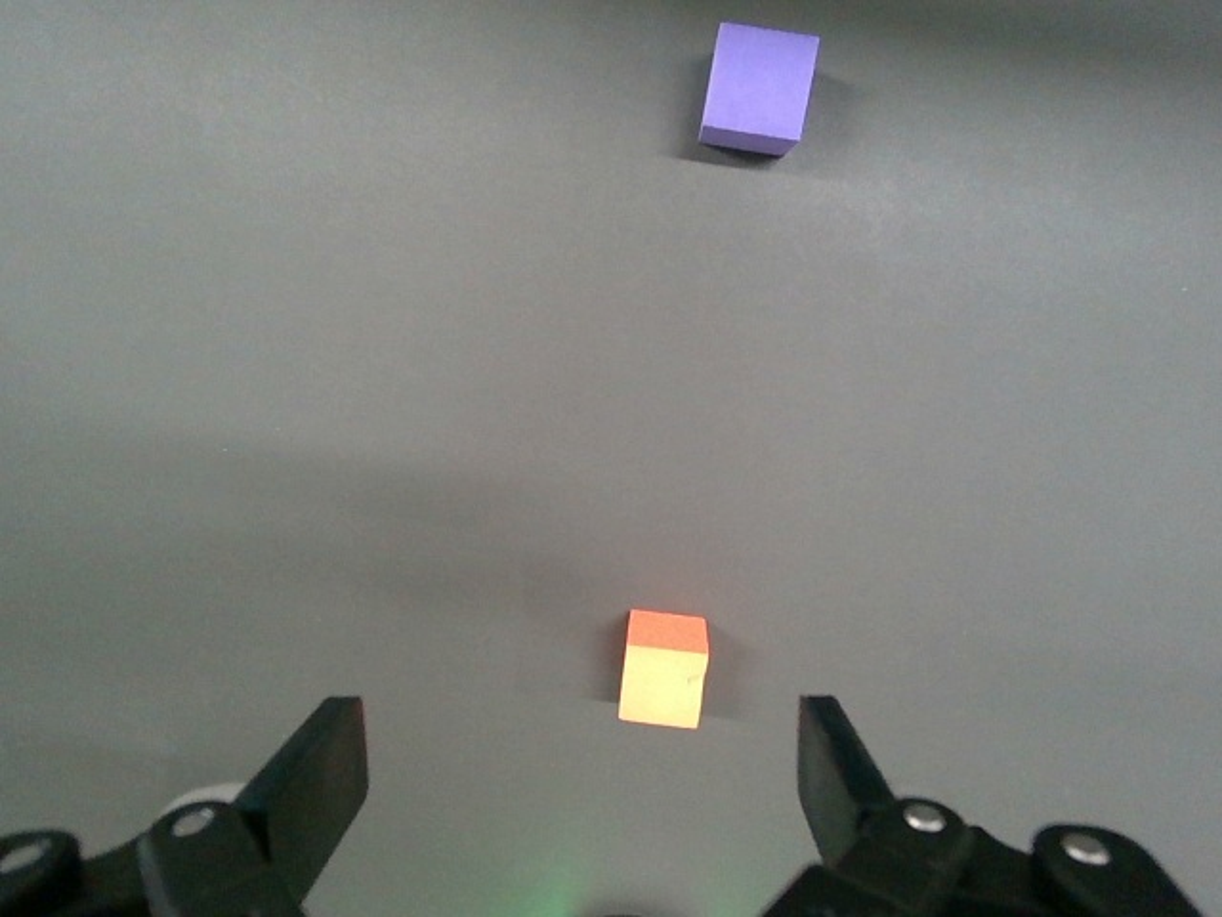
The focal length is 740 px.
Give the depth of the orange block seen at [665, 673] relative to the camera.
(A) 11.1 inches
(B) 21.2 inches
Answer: B
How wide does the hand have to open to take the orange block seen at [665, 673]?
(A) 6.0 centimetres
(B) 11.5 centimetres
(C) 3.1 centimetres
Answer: A
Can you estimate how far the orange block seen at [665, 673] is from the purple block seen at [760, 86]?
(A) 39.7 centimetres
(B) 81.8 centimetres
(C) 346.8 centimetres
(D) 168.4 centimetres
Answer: A
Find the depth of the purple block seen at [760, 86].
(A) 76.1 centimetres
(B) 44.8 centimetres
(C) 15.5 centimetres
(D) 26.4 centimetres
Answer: B
